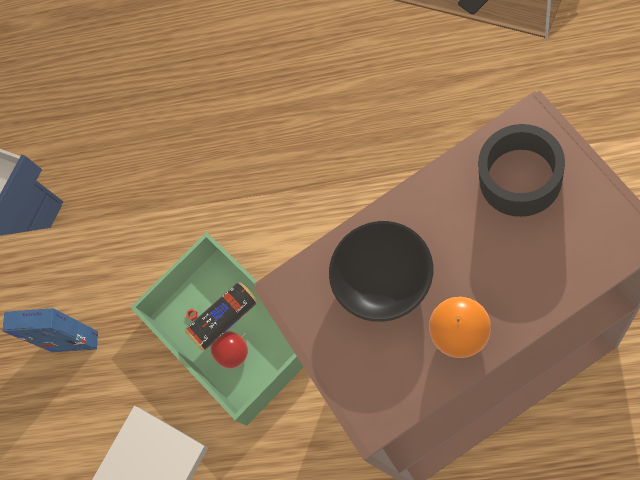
Question: does the point at (34, 85) sit closer to the lens than the box at (50, 330) does
(yes/no)
Answer: no

Question: does the can at (221, 316) sit closer to the lens than the bowl at (381, 271) does
(yes/no)
Answer: no

Question: does the point at (213, 379) sit closer to the lens than the point at (165, 128) does
(yes/no)
Answer: yes

Question: does the point at (390, 181) sit closer to the lens than the point at (472, 327) does
(yes/no)
Answer: no

Question: Does the point at (165, 462) sit beyond the 0.8 metres mark from the camera? (yes/no)
Answer: yes

Question: Quick one: depth of the point at (172, 430)? [metres] Reply in plain English.
Answer: 1.56 metres from the camera.

